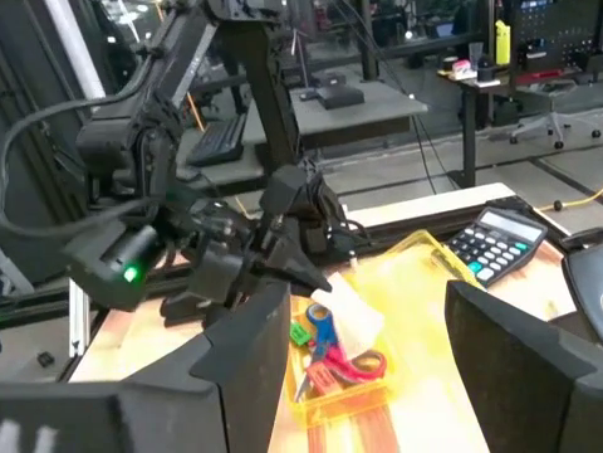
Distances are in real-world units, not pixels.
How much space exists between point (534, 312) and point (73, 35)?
11.127 ft

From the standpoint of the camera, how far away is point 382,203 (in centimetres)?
281.2

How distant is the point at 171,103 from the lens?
0.354 meters

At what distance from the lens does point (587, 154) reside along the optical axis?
2916 millimetres

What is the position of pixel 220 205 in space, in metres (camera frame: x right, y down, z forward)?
(-0.073, -0.019, 0.380)

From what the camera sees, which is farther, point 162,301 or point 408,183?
point 408,183

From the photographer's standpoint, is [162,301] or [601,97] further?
[601,97]

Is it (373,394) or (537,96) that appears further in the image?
(537,96)

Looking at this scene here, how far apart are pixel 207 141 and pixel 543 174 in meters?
2.494

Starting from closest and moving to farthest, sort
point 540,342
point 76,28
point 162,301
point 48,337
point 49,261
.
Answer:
point 540,342, point 162,301, point 48,337, point 49,261, point 76,28

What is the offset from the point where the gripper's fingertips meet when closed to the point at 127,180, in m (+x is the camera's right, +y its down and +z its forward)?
(-0.156, -0.055, 0.224)

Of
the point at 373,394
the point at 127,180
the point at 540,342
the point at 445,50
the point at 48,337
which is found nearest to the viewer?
the point at 540,342

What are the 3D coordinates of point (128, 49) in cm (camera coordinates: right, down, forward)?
(-140.0, -143.9, 341.0)

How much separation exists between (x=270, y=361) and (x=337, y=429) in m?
0.370

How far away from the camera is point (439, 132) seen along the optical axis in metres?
3.620

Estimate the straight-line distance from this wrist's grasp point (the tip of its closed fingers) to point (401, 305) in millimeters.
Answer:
472

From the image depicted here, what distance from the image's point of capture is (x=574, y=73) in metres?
1.982

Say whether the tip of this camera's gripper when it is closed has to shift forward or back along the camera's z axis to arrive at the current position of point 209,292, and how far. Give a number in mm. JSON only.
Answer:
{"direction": "forward", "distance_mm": 257}

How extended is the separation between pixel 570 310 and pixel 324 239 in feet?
1.198

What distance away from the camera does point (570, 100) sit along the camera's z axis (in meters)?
3.406

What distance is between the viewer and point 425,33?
341.2cm

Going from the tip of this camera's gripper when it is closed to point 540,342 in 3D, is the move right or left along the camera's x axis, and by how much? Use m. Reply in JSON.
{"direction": "right", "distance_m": 0.021}

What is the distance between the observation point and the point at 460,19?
336.1 centimetres

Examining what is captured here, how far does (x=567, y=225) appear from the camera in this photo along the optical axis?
6.969 ft

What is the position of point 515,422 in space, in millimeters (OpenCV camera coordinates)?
(39, 35, 70)

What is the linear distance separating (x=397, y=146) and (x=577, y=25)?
1.827 m

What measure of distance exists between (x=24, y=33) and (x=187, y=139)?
206.7 cm
